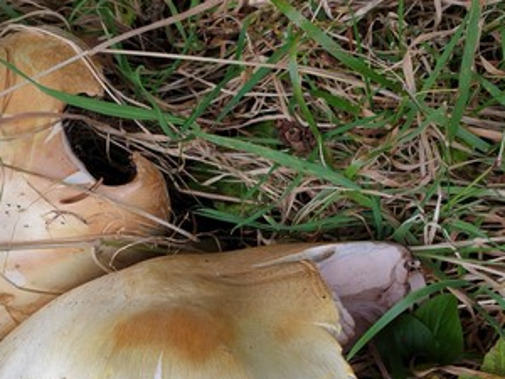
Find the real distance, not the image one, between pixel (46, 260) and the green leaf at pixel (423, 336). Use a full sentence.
distance from pixel (46, 260) to the green leaf at pixel (423, 336) is roughly 119 millimeters
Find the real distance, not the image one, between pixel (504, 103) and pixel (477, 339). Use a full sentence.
distance from pixel (504, 103) to pixel (477, 339) is roughly 79 millimeters
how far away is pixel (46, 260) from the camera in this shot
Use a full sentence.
The z-distance from the camera to pixel (46, 260) is 389 millimeters.
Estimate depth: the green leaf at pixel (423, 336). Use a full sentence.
Along the camera's viewing axis, the green leaf at pixel (423, 336) is 403 millimeters out.
